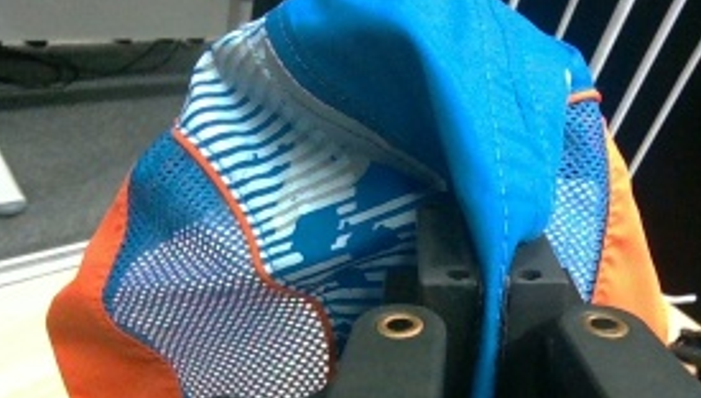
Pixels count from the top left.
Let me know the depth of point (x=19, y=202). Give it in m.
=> 1.44 metres.
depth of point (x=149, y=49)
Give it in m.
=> 2.31 metres.
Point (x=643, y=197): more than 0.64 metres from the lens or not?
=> Yes.
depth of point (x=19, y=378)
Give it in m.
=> 0.42 metres.
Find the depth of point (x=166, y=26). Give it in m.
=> 1.77 metres.
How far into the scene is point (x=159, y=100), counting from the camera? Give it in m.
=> 2.04 metres.
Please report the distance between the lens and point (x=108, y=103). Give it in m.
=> 1.95 metres.
